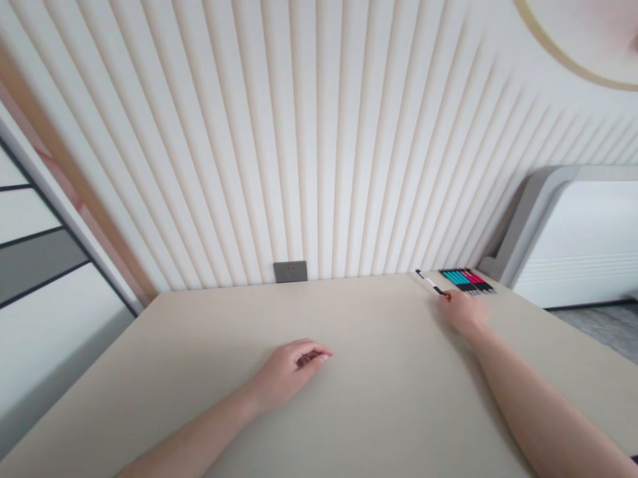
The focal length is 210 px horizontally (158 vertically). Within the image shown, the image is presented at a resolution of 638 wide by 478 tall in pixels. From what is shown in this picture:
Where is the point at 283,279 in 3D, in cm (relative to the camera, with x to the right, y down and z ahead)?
(-10.1, 15.3, 60.6)

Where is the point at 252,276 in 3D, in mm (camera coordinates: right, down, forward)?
(-184, 139, 597)

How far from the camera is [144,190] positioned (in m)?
0.422

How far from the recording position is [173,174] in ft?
1.349

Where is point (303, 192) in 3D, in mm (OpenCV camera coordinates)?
(-34, -136, 461)

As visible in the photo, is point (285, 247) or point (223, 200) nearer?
point (223, 200)

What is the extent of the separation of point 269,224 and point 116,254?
0.368 metres

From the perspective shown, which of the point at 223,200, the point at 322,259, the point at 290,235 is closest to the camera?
the point at 223,200

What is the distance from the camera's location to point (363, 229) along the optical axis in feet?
1.774

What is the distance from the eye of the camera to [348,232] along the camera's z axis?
1.772 feet

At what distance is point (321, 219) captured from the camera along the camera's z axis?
507 mm

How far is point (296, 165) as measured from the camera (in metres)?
0.424

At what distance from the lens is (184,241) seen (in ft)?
1.660

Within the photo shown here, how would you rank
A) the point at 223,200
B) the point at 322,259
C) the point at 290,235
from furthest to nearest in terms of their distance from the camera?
1. the point at 322,259
2. the point at 290,235
3. the point at 223,200

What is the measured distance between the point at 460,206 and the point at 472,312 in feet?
1.101

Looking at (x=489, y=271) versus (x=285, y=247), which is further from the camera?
(x=489, y=271)

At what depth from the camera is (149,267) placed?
1.805 feet

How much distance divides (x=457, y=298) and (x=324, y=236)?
346 mm

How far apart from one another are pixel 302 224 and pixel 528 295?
3.801ft

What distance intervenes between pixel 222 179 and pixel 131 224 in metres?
0.246

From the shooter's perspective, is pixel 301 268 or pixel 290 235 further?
pixel 301 268

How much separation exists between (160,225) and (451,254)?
0.773 m

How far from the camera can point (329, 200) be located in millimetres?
480
